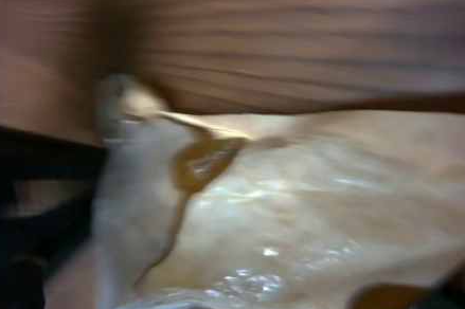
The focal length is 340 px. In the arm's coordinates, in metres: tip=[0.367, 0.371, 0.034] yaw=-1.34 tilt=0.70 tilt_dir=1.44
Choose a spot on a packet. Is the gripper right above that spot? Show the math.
Packet: pixel (314, 206)
Going straight down, the gripper lands at: (277, 241)
Offset right in the image ≈ 0.011 m
Offset up in the image ≈ 0.015 m
Image right, in the arm's axes = (cos(yaw), sin(yaw)) = (cos(-1.34), sin(-1.34)) = (0.229, -0.973)
Image up, in the arm's axes = (-sin(yaw), cos(yaw)) = (0.973, 0.229)
Move = offset right × image right + offset up × image up = 0.011 × (0.229, -0.973) + 0.015 × (0.973, 0.229) = (0.017, -0.007) m
Goal = tip + move = (0.367, 0.371) + (0.017, -0.007) = (0.384, 0.364) m
Distance to move = √(0.017² + (-0.007)²) = 0.018 m
Lined up (within 0.02 m)? 0.018 < 0.02, so yes
